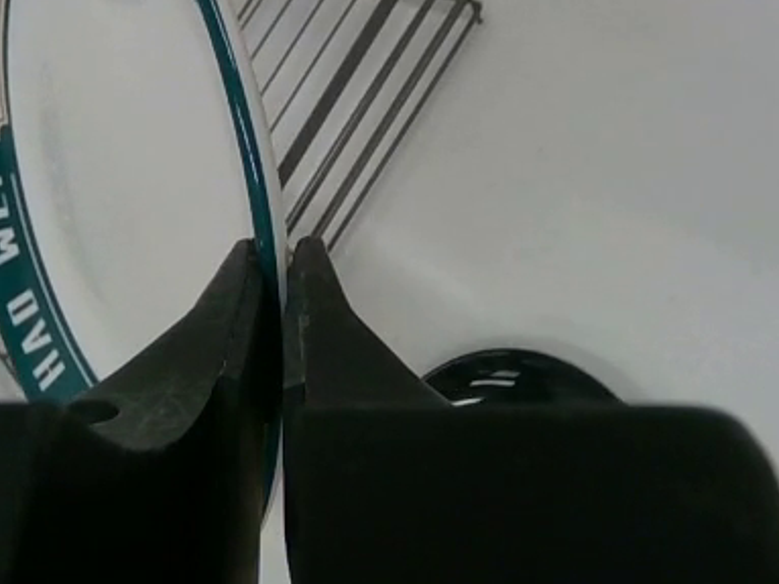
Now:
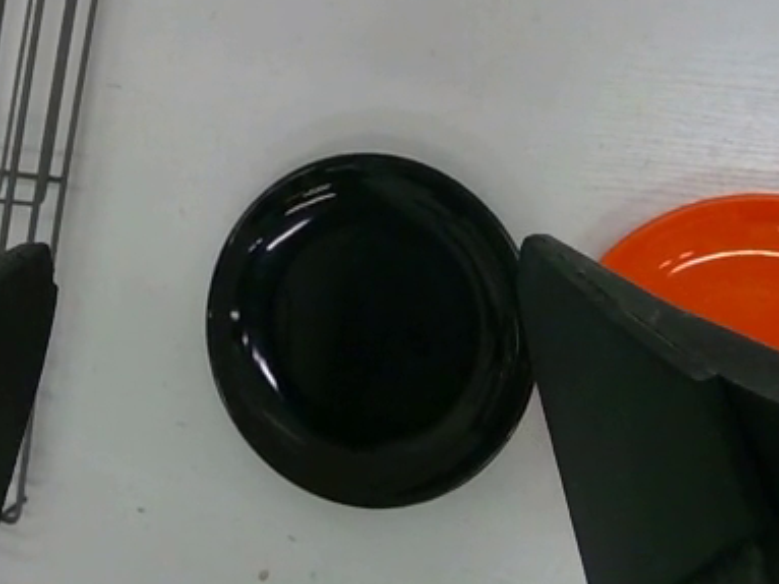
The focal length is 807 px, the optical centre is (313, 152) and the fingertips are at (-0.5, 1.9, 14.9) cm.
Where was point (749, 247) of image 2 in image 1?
out of view
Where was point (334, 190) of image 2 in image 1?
[517, 379]
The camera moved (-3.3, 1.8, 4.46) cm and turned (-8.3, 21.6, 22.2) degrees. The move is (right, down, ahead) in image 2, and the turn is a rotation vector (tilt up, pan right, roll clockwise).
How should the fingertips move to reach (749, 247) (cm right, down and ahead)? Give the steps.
Match in image 1: out of view, so can't triangulate
Depth by eye ≈ 30.2 cm
Right of the camera ≈ 16.5 cm
Down from the camera ≈ 3.6 cm
From the fingertips = (right, down, depth) − fingertips = (16.5, 3.6, 30.2) − (-0.5, 1.9, 14.9) = (17.0, 1.7, 15.3) cm
If I closed now, would that point be between the fingertips? no
